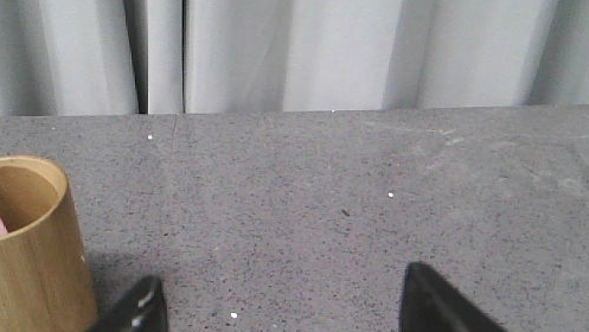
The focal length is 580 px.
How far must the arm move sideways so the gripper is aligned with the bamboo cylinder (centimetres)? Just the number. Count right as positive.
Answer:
-14.9
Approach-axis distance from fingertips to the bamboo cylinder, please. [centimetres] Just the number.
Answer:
18.1
